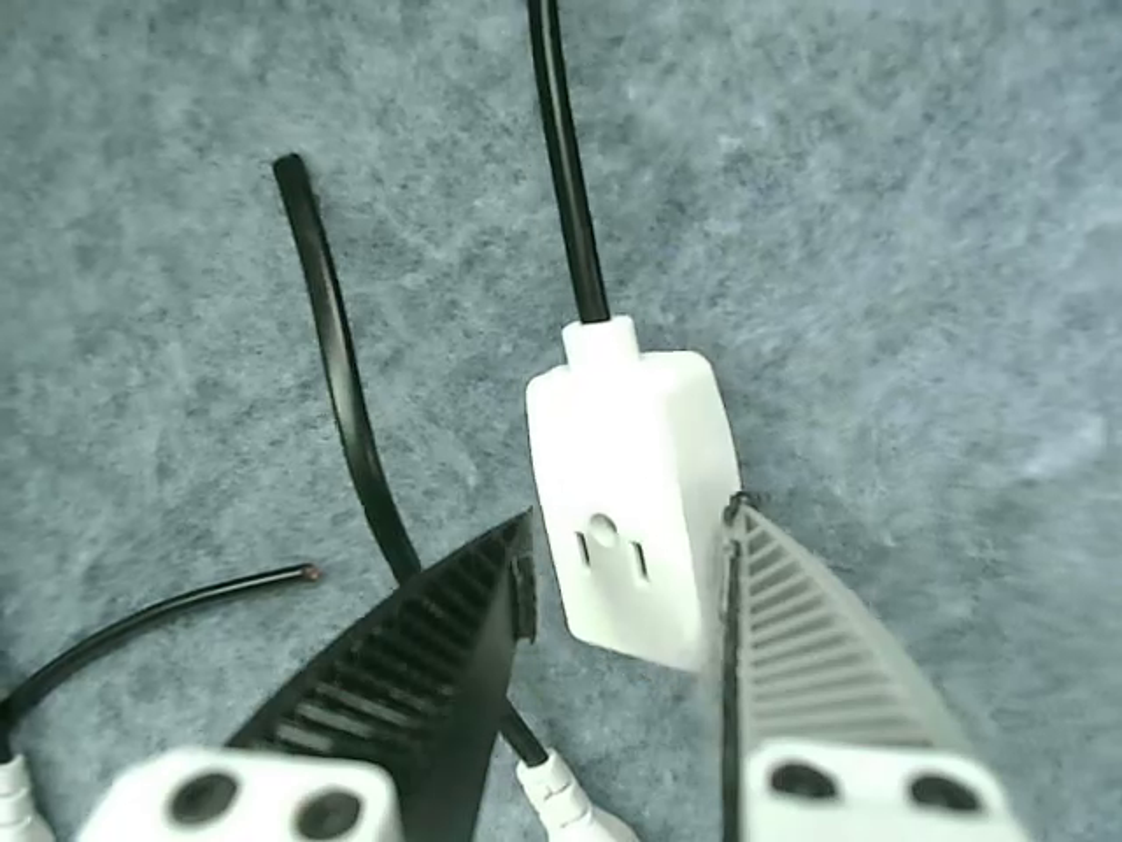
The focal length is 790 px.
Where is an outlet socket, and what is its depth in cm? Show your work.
Pixel: (632, 509)
Edge pixels: (608, 321), (671, 668)
Span in pixels = sqrt((671 - 608)^2 + (668 - 321)^2) = 353 px
Actual span ≈ 5.3 cm
Distance from the camera = focal length * actual span / span in pixels = 790 * 5.3 / 353 = 11.9 cm
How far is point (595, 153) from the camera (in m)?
0.131
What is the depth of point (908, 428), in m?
0.139
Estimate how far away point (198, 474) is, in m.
0.152
